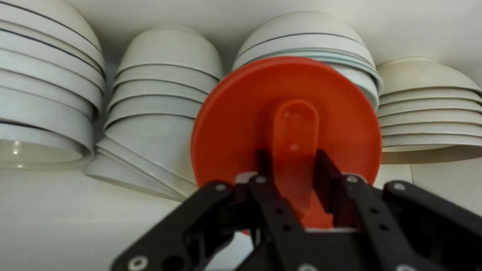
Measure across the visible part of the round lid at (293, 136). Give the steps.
Real size ≈ 12.0 cm
Edges: (204, 102), (378, 169)
Size in pixels = √((378 - 204)² + (169 - 102)²) = 186 px
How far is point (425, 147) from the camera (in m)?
0.476
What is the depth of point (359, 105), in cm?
16.5
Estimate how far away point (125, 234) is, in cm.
38.8
